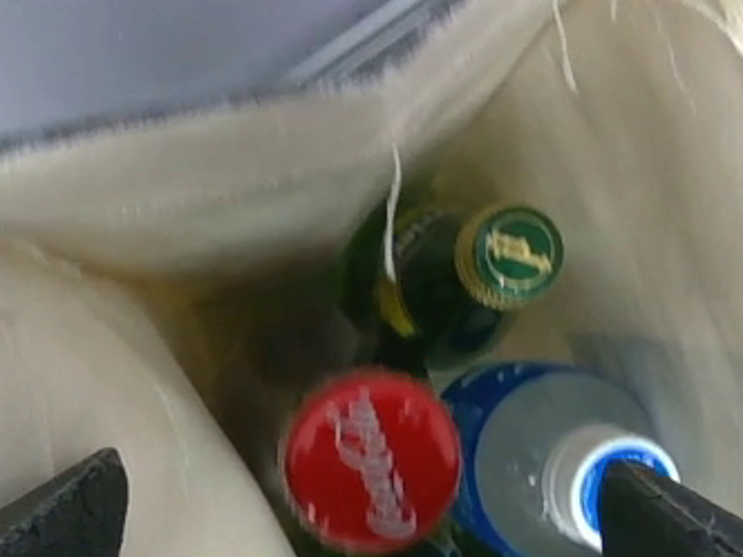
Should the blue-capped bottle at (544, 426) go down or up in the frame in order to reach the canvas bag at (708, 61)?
Up.

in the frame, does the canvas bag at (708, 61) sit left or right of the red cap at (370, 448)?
Right.

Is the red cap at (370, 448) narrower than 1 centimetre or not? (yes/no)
No.

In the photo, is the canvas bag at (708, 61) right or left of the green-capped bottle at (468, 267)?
Right.

